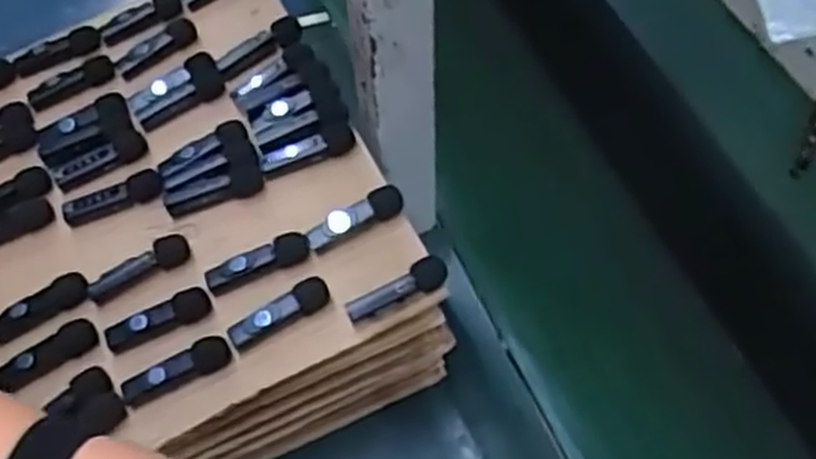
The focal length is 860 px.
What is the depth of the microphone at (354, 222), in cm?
53.9
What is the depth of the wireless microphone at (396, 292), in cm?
51.2
